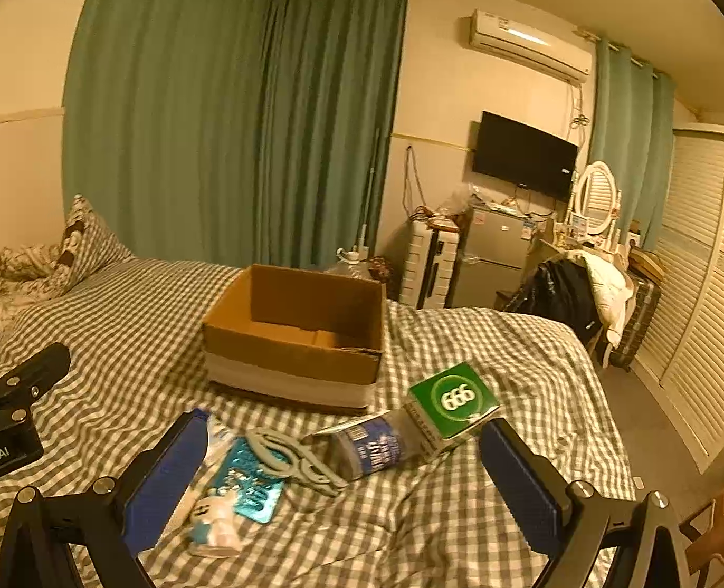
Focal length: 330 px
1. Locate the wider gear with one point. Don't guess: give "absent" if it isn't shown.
absent
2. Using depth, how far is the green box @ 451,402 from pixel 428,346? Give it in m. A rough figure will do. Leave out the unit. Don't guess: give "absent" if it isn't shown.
0.22
